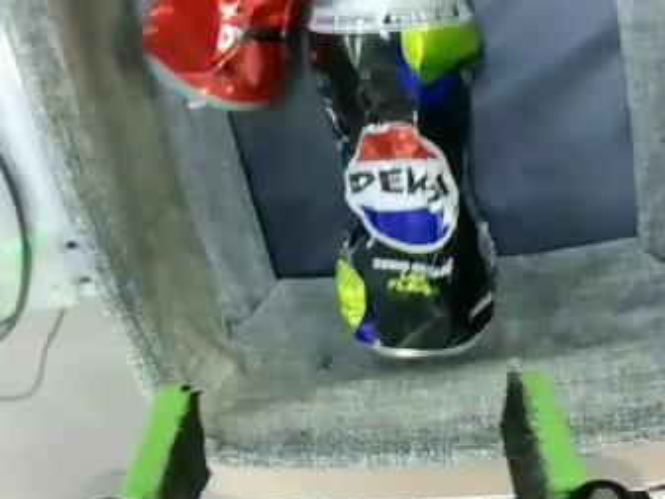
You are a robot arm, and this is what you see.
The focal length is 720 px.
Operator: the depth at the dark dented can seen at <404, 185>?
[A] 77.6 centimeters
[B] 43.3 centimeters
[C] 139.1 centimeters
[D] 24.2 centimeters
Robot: [D] 24.2 centimeters
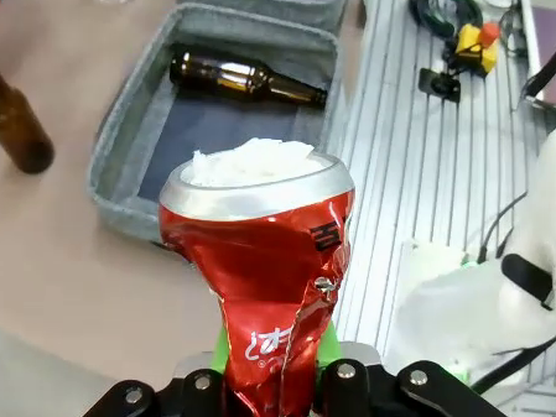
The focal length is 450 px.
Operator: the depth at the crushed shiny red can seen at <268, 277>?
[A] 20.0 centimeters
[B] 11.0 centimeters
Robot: [B] 11.0 centimeters
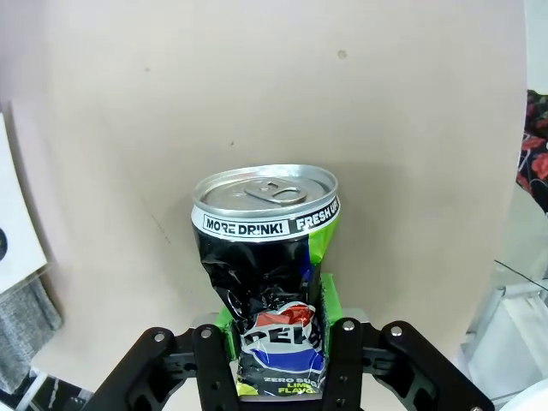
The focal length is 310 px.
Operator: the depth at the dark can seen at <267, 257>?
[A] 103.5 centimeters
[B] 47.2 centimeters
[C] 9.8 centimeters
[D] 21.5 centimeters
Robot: [C] 9.8 centimeters
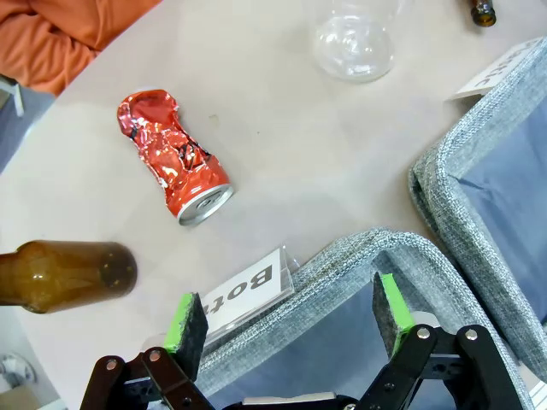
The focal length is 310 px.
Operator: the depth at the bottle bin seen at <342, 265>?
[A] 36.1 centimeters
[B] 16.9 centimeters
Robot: [B] 16.9 centimeters
